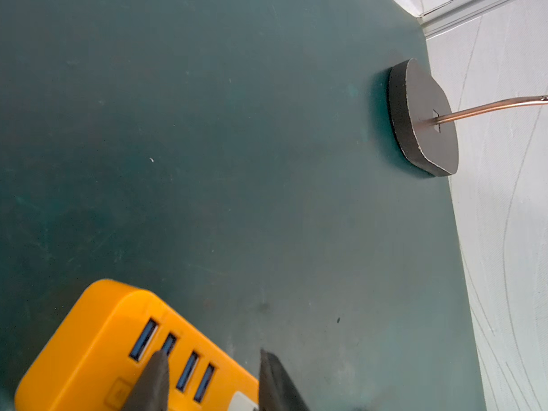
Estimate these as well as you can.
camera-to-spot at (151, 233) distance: 0.122 m
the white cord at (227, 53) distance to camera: can't see any white cord
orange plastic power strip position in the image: (85, 359)
